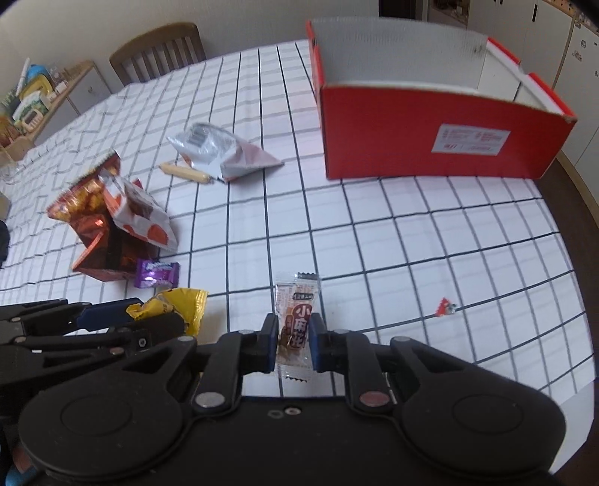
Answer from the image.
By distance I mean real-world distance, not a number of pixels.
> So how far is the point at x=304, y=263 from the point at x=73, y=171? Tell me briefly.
Straight line: 465mm.
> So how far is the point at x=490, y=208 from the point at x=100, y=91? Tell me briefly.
Straight line: 1414mm.
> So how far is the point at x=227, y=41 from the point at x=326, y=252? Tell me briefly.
Straight line: 1183mm.
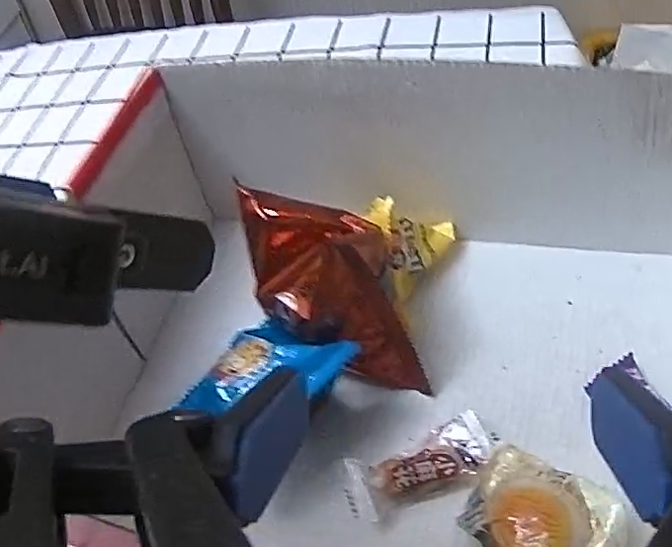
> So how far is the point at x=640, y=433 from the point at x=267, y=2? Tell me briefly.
Straight line: 1311mm.
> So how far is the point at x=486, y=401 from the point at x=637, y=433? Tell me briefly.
Straight line: 219mm.
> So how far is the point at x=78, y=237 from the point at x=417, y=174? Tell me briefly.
Straight line: 250mm.
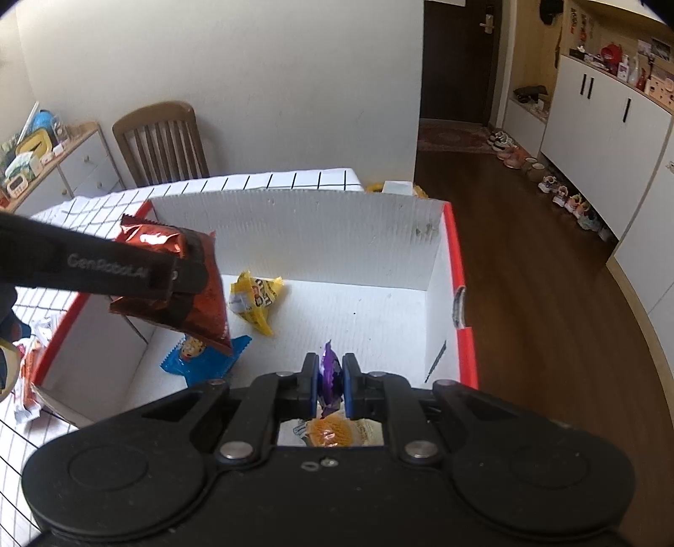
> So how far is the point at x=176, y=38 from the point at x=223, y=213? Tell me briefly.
Straight line: 1014mm.
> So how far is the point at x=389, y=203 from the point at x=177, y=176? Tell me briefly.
Straight line: 1160mm.
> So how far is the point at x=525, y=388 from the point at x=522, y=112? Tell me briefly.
Straight line: 2168mm.
